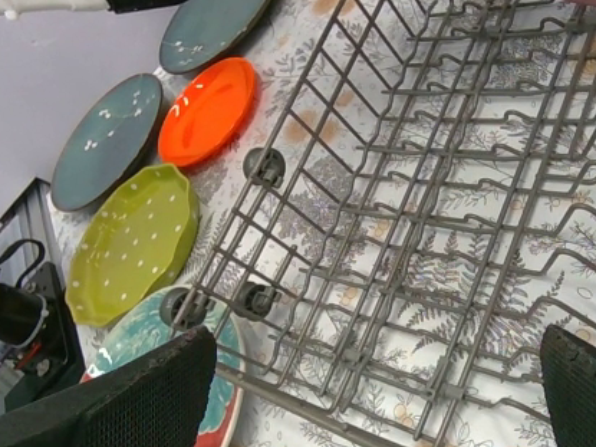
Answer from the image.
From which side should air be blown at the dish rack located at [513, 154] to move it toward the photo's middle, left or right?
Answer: right
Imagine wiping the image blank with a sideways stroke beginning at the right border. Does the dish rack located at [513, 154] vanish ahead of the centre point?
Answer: yes
